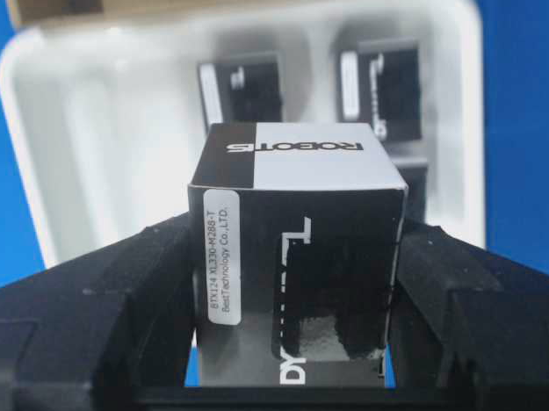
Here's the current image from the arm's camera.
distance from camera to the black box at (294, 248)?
12.6 cm
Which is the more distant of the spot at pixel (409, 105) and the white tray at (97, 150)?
The white tray at (97, 150)
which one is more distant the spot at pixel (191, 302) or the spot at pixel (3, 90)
The spot at pixel (3, 90)
